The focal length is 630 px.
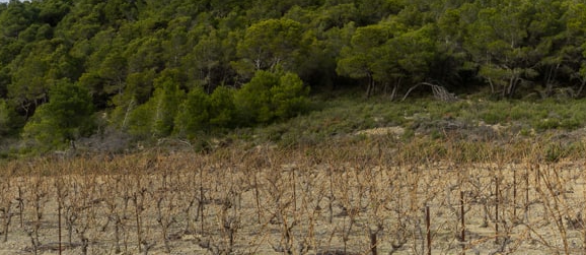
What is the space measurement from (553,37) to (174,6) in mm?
30089

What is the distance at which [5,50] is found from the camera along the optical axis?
160 ft

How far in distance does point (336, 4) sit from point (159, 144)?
60.7 ft

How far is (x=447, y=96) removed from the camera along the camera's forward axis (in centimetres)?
3132

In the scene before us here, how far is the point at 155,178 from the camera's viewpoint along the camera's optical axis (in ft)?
60.8

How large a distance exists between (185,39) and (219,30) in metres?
2.20

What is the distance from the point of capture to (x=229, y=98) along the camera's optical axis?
2980 cm

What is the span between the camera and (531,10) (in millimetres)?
30239

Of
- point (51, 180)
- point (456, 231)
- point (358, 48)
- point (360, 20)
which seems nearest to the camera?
point (456, 231)

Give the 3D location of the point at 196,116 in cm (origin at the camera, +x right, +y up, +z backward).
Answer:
(-439, 51, -2861)

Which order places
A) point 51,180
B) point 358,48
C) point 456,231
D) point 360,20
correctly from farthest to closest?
point 360,20, point 358,48, point 51,180, point 456,231

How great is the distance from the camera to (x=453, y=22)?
32.4 metres

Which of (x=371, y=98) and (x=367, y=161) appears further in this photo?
(x=371, y=98)

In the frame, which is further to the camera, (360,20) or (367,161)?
(360,20)

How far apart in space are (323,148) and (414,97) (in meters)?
13.3

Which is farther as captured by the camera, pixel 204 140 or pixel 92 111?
pixel 92 111

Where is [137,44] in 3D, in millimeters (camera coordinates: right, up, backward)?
(-10045, 5380, -40565)

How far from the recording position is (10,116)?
119 feet

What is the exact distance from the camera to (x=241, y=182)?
43.7 feet

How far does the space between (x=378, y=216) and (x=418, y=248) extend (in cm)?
160

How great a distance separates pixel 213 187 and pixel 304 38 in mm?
19272

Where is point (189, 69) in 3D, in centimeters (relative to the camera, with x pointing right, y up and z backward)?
(-607, 339, -3670)

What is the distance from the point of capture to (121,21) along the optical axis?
5155 cm
